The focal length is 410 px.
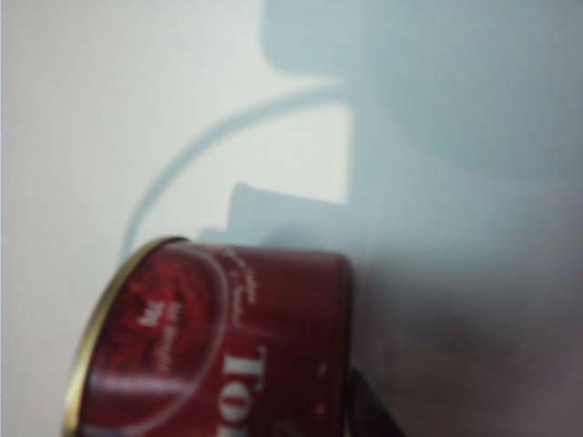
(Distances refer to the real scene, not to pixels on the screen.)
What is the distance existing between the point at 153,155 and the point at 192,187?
15 mm

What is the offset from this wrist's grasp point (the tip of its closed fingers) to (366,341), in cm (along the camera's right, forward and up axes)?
(2.6, 0.6, 0.8)

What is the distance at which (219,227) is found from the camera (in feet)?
0.37

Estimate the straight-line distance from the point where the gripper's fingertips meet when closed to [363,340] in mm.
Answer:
27

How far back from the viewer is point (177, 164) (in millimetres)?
112

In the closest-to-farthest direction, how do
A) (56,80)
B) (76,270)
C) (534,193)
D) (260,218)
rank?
(534,193) < (260,218) < (56,80) < (76,270)

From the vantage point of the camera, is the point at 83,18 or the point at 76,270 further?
the point at 76,270

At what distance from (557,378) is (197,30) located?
0.352 ft

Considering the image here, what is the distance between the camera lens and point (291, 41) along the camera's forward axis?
0.286 ft

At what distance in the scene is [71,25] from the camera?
0.12 m

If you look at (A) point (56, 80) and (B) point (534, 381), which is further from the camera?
(A) point (56, 80)

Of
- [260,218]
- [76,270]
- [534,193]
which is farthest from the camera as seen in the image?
[76,270]

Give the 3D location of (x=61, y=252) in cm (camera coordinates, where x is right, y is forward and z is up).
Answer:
(-8.6, 15.1, -1.2)

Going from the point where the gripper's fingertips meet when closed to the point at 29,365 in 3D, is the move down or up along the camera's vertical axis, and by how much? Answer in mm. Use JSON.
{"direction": "down", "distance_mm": 30}

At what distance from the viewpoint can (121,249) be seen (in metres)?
0.14

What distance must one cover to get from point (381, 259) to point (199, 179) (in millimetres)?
52

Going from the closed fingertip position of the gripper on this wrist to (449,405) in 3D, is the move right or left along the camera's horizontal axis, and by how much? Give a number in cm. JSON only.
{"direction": "right", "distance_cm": 4.4}

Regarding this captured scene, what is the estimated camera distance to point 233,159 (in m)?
0.10

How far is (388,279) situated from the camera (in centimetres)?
9.3

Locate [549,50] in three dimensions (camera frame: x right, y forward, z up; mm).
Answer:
(41, 67, 27)

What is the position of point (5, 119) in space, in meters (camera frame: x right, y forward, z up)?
(-0.102, 0.143, 0.035)

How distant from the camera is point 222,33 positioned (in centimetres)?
9.4

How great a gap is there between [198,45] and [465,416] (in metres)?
0.11

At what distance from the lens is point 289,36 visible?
8.7cm

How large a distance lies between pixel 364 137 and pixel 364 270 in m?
0.03

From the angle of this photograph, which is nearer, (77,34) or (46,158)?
(77,34)

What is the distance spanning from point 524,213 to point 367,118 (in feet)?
0.11
